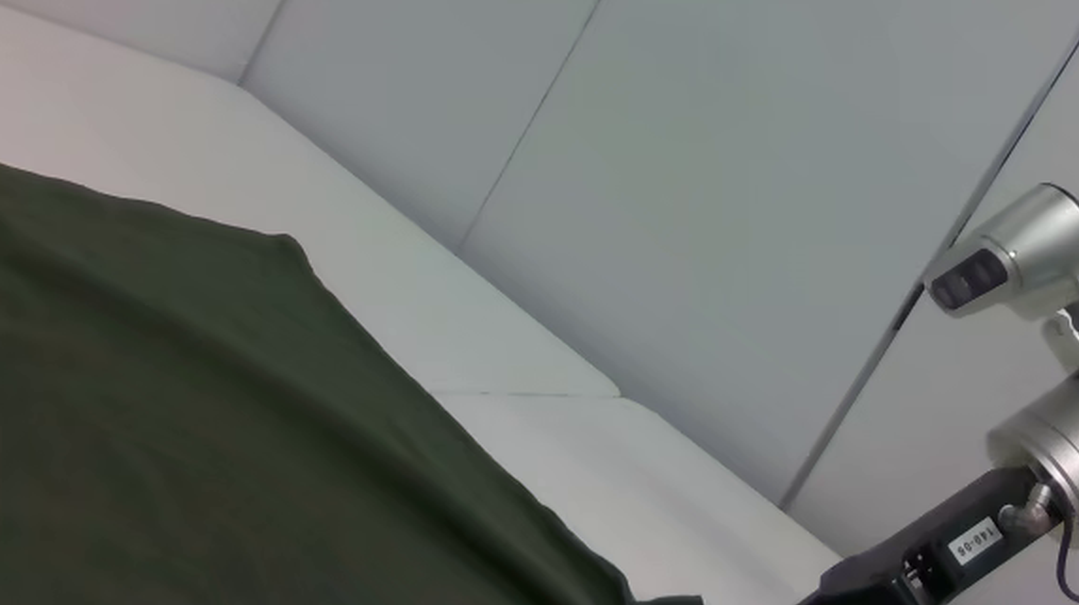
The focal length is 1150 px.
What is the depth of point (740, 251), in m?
0.946
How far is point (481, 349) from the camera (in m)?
0.842
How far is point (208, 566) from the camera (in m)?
0.415
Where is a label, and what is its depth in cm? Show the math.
Location: (976, 539)
Endpoints: (955, 555), (997, 525)
Apparent size = √((997 - 955)² + (555 - 525)²) = 52 px
True size ≈ 2.3 cm
Distance from the camera = focal length · true size / apparent size = 1150 · 2.3 / 52 = 50.9 cm
